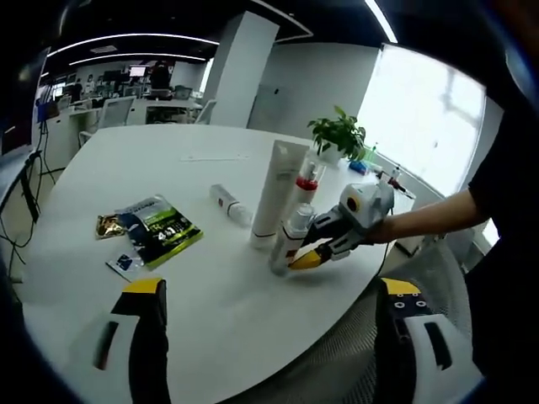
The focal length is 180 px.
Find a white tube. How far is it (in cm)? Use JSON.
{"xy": [287, 156], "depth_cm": 22.5}
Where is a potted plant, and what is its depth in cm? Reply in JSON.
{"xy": [339, 138], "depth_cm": 94.2}
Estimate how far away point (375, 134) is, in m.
2.08
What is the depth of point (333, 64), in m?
2.26
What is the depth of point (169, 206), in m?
0.32
